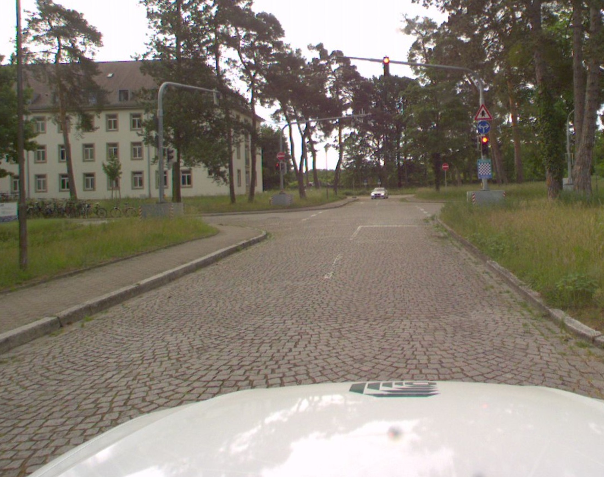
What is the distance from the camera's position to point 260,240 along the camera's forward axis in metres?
17.3

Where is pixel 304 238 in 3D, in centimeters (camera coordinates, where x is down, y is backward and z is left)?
(-1, -1644, -20)

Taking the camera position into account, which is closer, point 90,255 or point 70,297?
point 70,297

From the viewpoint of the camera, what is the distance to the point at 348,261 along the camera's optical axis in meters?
10.7

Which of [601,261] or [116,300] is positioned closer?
[601,261]

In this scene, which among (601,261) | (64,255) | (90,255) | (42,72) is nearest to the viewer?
(601,261)

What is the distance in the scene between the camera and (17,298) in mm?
8623

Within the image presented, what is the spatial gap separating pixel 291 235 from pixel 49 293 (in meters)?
10.2

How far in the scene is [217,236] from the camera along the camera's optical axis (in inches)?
722

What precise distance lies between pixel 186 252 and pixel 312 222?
38.1ft

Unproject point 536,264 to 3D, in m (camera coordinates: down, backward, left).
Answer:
(0.40, -7.87, -3.65)

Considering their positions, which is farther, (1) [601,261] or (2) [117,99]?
(2) [117,99]

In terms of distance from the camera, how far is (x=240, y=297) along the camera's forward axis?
7949 millimetres

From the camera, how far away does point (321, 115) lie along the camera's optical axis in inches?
1677

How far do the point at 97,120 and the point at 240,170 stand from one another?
57.8ft

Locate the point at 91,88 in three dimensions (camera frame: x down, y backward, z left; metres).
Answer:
(-15.08, -56.25, 20.53)

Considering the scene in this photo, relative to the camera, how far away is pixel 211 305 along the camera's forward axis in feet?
25.5

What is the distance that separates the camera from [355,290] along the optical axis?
7970 mm

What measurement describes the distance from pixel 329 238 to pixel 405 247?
3.30 meters

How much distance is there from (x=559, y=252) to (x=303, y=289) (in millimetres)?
3868

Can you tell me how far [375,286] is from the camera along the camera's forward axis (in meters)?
8.20

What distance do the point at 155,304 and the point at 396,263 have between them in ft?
14.7

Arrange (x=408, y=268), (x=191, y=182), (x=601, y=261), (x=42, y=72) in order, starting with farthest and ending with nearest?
(x=191, y=182) > (x=42, y=72) > (x=408, y=268) > (x=601, y=261)
